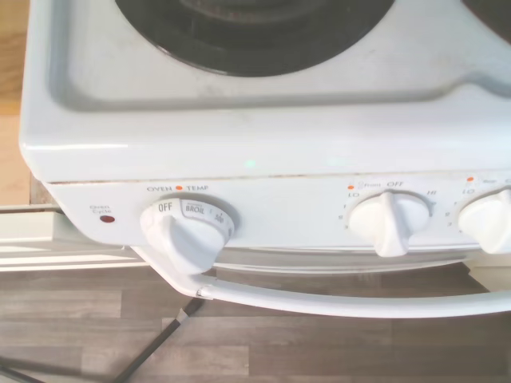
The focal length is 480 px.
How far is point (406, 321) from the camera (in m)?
1.14
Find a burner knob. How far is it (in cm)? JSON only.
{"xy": [390, 224], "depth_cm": 28.7}
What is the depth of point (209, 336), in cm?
114.6
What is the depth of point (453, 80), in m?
0.28
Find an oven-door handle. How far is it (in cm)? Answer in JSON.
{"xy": [334, 302], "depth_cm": 38.9}
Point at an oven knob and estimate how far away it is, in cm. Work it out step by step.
Position in the image: (184, 231)
Opposite edges: (164, 253), (209, 204)
Size in the image = √((209 - 164)² + (253 - 204)²) = 67 px
Physical size ≈ 4.1 cm
Depth = focal length × physical size / size in the image = 480 × 4.1 / 67 = 29.4 cm
